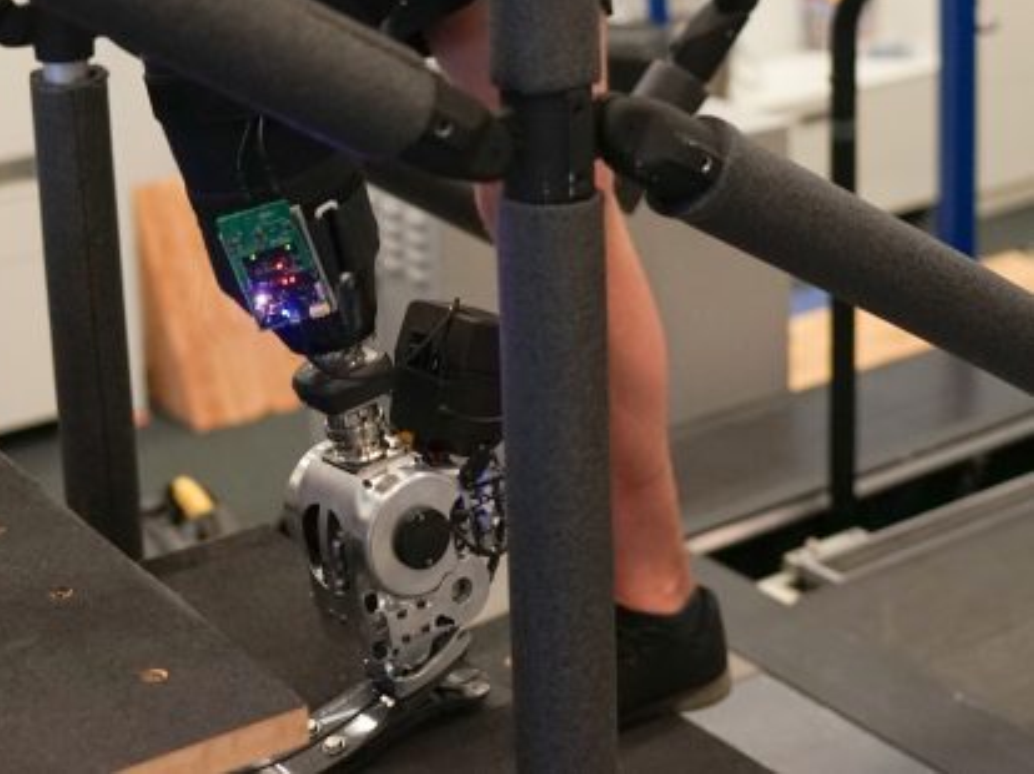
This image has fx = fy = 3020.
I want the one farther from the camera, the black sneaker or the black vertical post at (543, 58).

black sneaker

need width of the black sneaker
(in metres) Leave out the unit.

0.12

